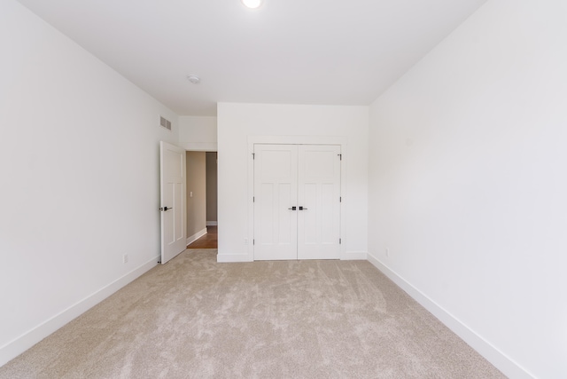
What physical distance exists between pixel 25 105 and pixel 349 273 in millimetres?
3674

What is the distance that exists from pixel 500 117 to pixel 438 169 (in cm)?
63

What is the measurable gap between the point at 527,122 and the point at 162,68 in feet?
10.5

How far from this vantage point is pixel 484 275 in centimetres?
156

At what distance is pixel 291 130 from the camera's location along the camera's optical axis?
3438 mm

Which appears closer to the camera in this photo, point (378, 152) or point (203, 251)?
point (378, 152)

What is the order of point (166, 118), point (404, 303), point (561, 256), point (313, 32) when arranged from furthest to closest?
point (166, 118), point (404, 303), point (313, 32), point (561, 256)

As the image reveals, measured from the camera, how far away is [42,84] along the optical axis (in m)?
1.73

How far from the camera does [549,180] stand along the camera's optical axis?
1188mm

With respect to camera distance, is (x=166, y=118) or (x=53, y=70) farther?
(x=166, y=118)

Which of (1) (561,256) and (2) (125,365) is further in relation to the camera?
(2) (125,365)

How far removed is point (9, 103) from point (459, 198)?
3.51 metres

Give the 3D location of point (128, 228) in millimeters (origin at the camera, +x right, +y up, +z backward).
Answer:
(-1985, -498, -2691)

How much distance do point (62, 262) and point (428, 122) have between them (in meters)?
3.68

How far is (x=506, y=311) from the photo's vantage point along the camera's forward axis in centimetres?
141

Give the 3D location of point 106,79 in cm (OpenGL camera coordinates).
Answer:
(-198, 123, -236)

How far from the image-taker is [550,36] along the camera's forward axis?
119 cm

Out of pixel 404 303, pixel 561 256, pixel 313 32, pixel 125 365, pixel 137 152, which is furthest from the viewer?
pixel 137 152

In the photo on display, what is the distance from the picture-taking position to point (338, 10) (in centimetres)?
159

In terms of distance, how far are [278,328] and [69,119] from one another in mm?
2687

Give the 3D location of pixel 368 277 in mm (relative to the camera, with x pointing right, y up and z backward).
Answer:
(1141, -1183, -2844)

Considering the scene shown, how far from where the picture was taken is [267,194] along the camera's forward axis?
3463mm

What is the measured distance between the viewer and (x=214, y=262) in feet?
11.2
